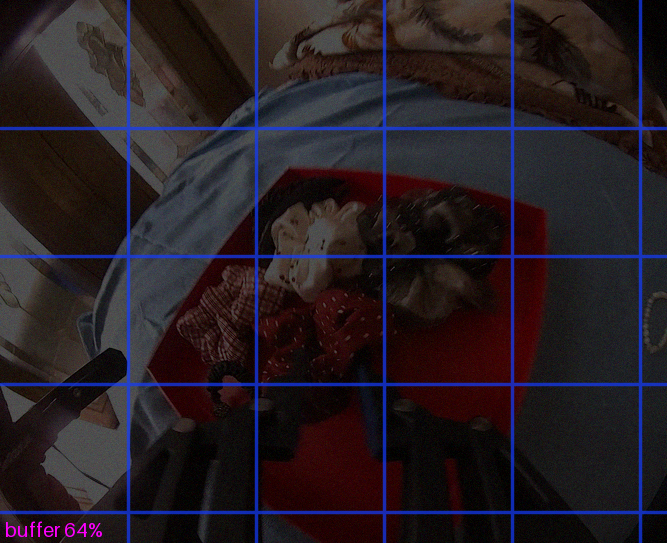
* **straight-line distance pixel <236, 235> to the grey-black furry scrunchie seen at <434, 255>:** 0.16 metres
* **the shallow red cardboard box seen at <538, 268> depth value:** 0.12 metres
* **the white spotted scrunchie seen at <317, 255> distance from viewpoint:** 0.15 metres
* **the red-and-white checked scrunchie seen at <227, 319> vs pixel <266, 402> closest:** Pixel <266, 402>
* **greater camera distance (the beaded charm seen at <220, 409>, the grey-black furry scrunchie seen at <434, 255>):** The beaded charm
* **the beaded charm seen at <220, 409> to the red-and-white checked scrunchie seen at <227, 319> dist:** 0.06 metres
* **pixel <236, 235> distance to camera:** 0.21 metres
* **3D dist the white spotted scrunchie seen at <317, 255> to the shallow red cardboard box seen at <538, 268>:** 0.14 metres
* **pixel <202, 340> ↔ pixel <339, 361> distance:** 0.12 metres
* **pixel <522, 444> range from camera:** 0.09 metres
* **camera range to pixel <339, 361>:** 0.11 metres
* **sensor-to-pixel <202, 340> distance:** 0.18 metres
